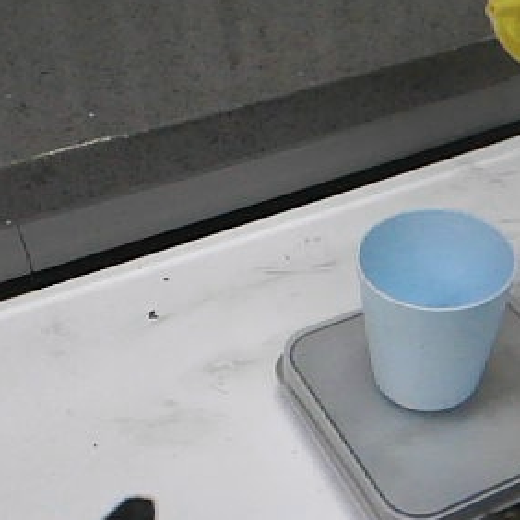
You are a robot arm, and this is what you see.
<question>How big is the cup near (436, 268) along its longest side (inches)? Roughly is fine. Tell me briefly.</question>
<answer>The overall length of the cup near (436, 268) works out to 4 in.</answer>
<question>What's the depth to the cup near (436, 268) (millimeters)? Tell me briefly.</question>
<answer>From the lens, the cup near (436, 268) is about 461 mm away.</answer>
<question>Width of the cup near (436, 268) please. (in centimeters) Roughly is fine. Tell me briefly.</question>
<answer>Edge to edge, the cup near (436, 268) spans 6 cm.</answer>
